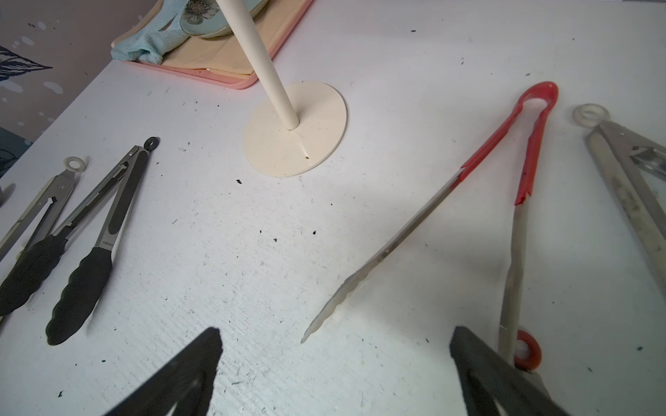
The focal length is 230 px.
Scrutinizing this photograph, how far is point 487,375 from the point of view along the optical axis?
0.072 metres

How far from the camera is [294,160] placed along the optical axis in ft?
0.904

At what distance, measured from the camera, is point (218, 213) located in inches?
10.90

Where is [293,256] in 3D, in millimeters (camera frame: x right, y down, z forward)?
(-40, 47, 234)

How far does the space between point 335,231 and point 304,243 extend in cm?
3.3

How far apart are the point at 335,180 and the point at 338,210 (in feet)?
0.112

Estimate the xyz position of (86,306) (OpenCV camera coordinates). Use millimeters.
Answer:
(-268, 102, 252)

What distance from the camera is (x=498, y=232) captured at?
198 millimetres

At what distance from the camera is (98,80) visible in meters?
0.482

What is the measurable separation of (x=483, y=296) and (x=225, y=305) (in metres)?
0.231

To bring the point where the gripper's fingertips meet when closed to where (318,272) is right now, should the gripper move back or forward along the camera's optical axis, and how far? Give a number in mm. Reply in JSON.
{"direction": "forward", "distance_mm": 127}

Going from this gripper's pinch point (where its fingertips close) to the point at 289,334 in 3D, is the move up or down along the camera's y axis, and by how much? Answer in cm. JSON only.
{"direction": "down", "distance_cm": 5.6}

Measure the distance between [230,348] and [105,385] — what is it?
5.40 inches

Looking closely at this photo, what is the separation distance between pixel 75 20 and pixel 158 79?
27.2cm

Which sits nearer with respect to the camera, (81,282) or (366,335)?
(366,335)

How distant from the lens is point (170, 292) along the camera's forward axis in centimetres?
25.2

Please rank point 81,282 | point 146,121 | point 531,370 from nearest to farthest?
1. point 531,370
2. point 81,282
3. point 146,121

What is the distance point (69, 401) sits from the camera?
23.2cm

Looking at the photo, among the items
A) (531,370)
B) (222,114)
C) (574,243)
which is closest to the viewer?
(531,370)

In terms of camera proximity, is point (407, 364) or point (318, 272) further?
point (318, 272)

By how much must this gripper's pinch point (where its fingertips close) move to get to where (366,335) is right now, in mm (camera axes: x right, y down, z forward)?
(26, 49, 98)

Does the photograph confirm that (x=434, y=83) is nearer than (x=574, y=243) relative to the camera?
No

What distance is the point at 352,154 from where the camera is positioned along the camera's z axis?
0.263 m

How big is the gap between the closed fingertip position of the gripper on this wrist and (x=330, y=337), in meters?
0.117

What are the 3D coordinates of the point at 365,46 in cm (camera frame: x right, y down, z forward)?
(4.4, -20.7, 32.7)

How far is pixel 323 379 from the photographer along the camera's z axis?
18.8 centimetres

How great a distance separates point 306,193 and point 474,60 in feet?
0.800
